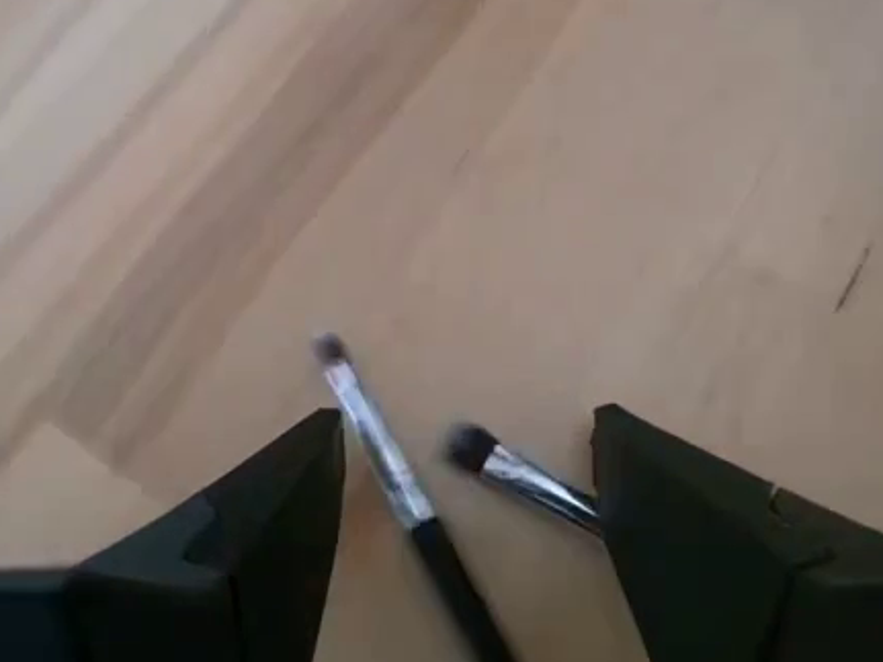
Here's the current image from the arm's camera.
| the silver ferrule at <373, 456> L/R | Left |
